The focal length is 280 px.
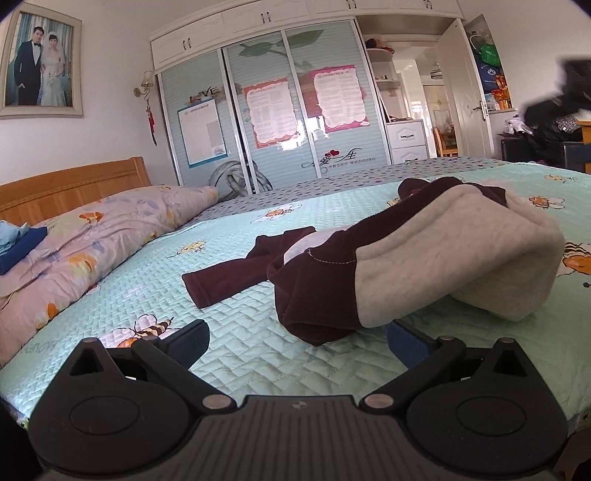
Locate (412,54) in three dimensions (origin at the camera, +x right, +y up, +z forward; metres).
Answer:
(1.357, 2.422, 2.475)

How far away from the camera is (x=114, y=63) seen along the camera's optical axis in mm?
1587

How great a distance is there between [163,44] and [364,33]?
2.226 meters

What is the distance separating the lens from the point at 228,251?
2.009 ft

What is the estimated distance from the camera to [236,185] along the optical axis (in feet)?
8.742

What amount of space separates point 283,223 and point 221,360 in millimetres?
521

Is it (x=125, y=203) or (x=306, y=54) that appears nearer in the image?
(x=125, y=203)

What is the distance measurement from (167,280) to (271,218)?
1.303 feet

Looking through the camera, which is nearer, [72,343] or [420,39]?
[72,343]

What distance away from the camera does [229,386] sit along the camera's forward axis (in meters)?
0.199

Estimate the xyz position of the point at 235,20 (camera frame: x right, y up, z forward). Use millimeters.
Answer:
(-663, 2421, 2034)

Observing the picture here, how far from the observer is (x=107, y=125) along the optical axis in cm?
162.6

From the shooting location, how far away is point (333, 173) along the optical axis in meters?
2.589

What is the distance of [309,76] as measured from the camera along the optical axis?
228.1 centimetres

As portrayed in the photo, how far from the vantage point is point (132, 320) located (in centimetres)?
35.5

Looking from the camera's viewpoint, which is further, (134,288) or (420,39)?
(420,39)

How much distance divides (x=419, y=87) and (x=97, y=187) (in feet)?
10.833

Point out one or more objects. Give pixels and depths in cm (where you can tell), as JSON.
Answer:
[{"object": "floral pillow", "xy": [92, 244], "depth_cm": 65.2}, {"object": "mint-green quilted bed", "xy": [258, 355], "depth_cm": 23.5}, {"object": "maroon-and-grey garment", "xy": [406, 251]}]
